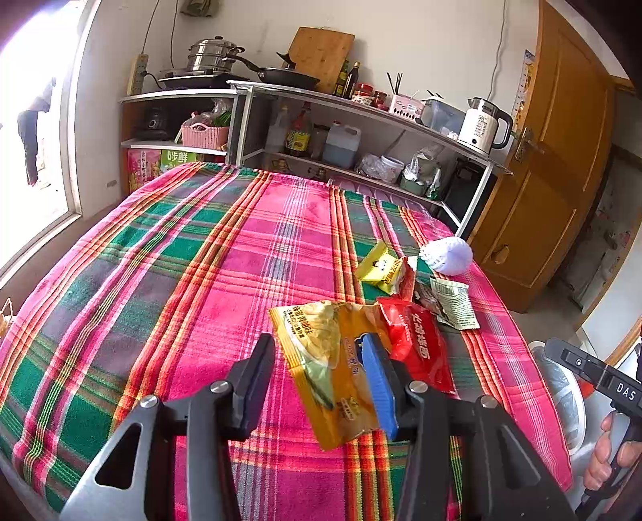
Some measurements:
The Euclidean distance from the white foam ball at <447, 254> to the pale green packet at <455, 302> measures 0.063m.
Comparing the orange-yellow snack bag at <332, 368> with the pale green packet at <455, 302>, the nearer to the camera is the orange-yellow snack bag.
Weighing the white foam ball at <447, 254> against the red packet at <417, 344> for camera distance, the nearer is the red packet.
The real-world distance between the orange-yellow snack bag at <332, 368> and the yellow packet at <379, 268> is approximately 0.143m.
The yellow packet at <379, 268> appears at a camera distance of 0.253m.
The camera is separated from point <362, 281> by 0.259m.
The camera is separated from point <403, 346> by 0.176m.
